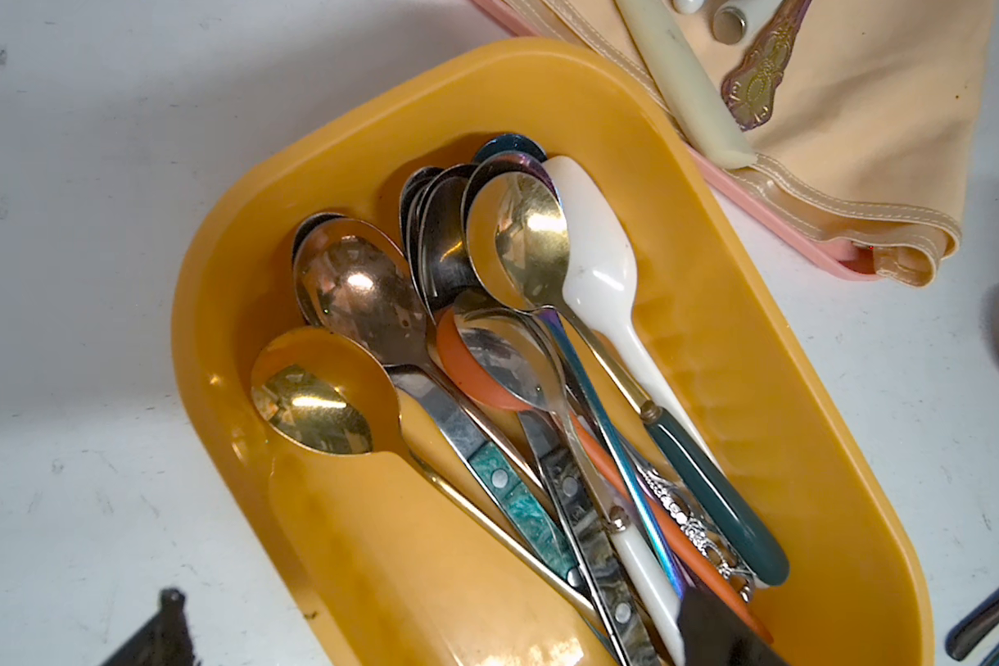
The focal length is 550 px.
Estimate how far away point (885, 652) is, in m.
0.186
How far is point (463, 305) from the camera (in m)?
0.196
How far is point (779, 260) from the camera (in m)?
0.265
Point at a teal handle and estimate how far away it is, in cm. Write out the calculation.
Pixel: (738, 523)
Opposite edges: (653, 420), (785, 580)
Apparent span = √((785 - 653)² + (580 - 420)²) = 207 px
Real span ≈ 8.2 cm
Distance = focal length × real span / apparent span = 550 × 8.2 / 207 = 21.8 cm
